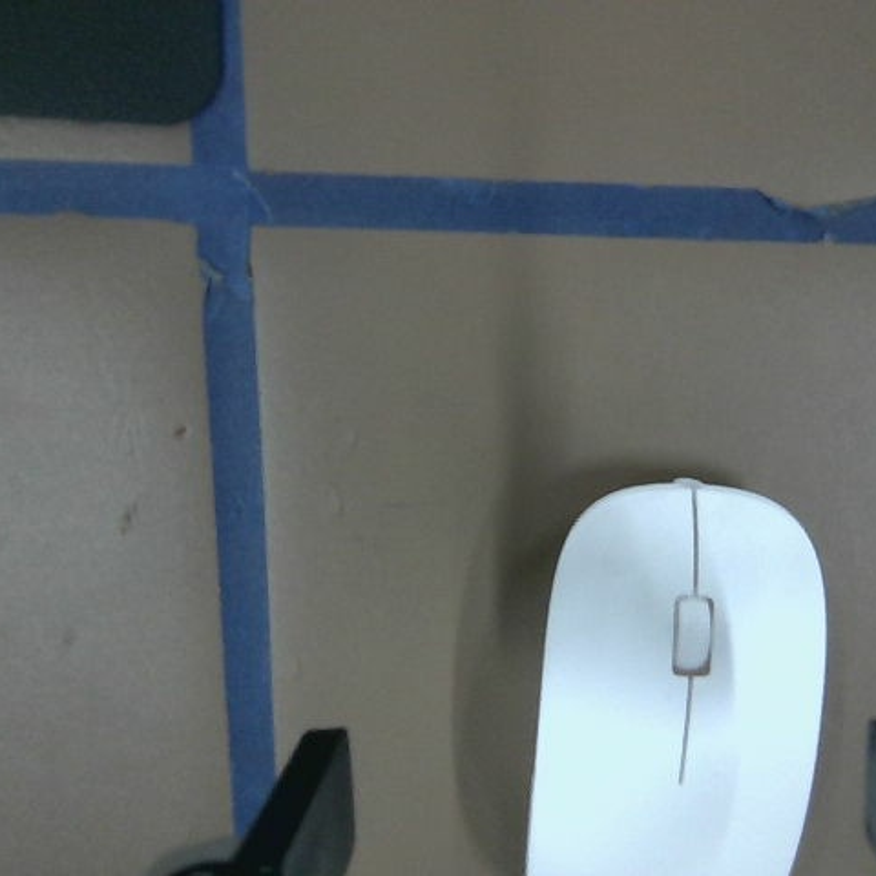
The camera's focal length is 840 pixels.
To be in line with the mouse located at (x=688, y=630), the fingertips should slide 1.6cm right.
